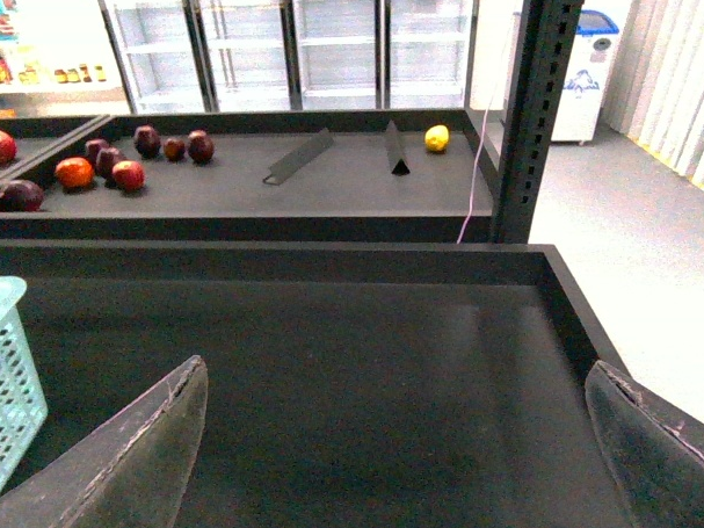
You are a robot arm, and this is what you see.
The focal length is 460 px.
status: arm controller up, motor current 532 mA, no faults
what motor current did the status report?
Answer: The status reported a motor current of 532 mA.
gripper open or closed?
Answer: Wide open.
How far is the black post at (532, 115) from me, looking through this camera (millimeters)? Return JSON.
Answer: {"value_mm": 674}
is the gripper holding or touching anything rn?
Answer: No, there's nothing between the fingers.
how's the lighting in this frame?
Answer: It's bright in the background, and the black surfaces up front look dark.
